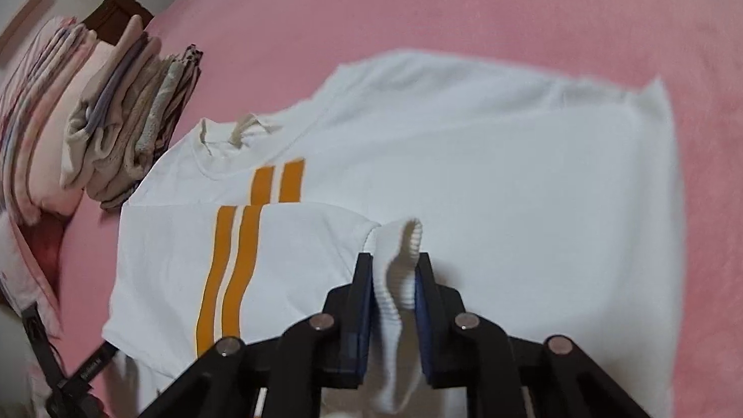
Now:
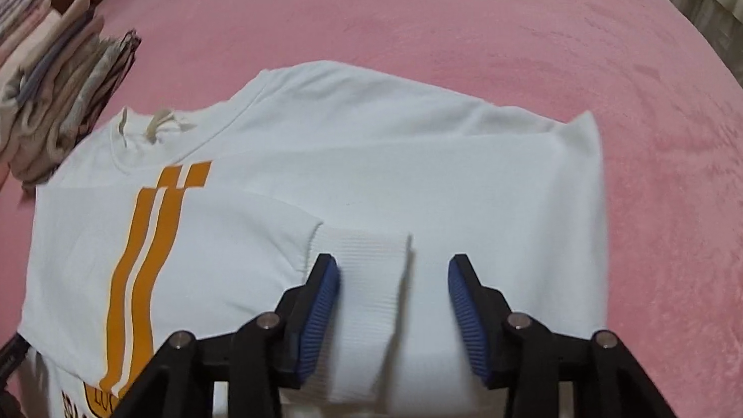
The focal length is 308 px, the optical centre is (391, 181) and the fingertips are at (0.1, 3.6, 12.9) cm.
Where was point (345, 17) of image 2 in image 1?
[408, 4]
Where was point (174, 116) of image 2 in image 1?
[257, 120]
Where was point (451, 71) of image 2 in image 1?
[520, 46]
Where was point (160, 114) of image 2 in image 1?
[243, 119]
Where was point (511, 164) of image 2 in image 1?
[592, 135]
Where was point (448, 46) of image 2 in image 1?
[514, 22]
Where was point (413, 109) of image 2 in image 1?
[491, 91]
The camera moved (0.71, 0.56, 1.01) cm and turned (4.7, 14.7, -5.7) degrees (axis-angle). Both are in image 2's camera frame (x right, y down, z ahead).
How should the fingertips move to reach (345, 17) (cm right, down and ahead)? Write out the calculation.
In image 1: (408, 4)
Lens distortion: too large to triangulate
Estimated depth ≈ 24.1 cm
Right of the camera ≈ -4.1 cm
Down from the camera ≈ -14.4 cm
Offset = (right, down, depth) − fingertips = (-4.1, -14.4, 24.1) − (0.1, 3.6, 12.9) = (-4.2, -18.0, 11.2) cm
Is that point where the fingertips would close? no
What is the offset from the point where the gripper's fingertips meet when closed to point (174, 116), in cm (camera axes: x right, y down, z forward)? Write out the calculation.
In image 1: (257, 120)
Lens distortion: too large to triangulate
Estimated depth ≈ 20.0 cm
Right of the camera ≈ -17.6 cm
Down from the camera ≈ -5.3 cm
Offset = (right, down, depth) − fingertips = (-17.6, -5.3, 20.0) − (0.1, 3.6, 12.9) = (-17.7, -8.9, 7.1) cm
Is that point where the fingertips would close? no
